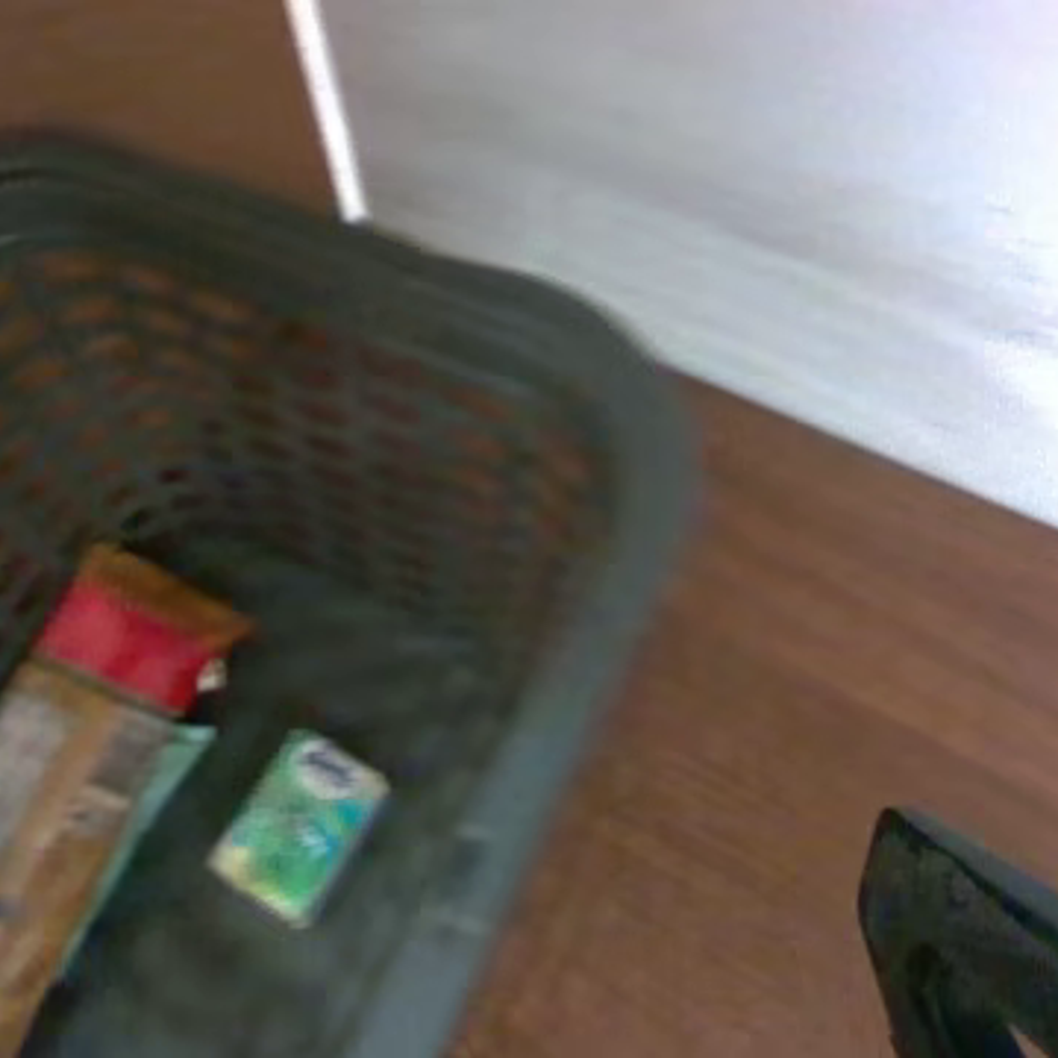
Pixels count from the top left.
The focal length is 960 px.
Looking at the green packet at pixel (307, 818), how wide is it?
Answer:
5.8 cm
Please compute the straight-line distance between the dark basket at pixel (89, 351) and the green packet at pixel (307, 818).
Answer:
23.9 cm
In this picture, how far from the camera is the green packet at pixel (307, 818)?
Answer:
46.2 cm
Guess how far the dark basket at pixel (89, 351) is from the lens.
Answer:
40.6 cm
